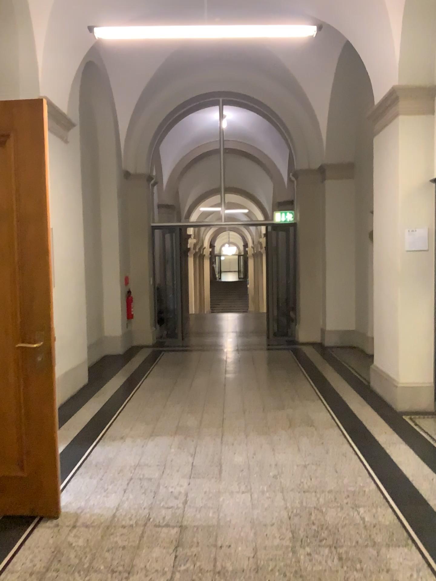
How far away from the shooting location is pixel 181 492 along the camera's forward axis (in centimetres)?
306

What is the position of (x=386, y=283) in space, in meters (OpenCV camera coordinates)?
(1.64, -0.05, 4.75)

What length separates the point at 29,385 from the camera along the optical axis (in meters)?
2.76

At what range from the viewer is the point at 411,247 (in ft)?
15.1

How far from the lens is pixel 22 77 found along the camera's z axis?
446cm

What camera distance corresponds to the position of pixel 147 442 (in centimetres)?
392

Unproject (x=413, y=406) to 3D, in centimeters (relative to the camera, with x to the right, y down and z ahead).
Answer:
(185, 112, 463)

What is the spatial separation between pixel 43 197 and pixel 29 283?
484 mm

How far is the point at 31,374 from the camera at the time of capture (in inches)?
108

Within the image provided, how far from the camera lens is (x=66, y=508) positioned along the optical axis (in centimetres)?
289

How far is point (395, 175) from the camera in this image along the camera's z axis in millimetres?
4621

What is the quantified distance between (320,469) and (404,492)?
567 millimetres

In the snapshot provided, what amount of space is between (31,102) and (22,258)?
873 mm

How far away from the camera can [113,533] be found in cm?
261

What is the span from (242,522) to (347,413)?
2116 mm

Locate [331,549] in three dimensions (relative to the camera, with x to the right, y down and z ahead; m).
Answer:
(0.57, 1.31, 2.44)

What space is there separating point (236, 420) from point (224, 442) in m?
0.56

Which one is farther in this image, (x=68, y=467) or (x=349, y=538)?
(x=68, y=467)

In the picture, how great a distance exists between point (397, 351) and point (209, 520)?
2.70m
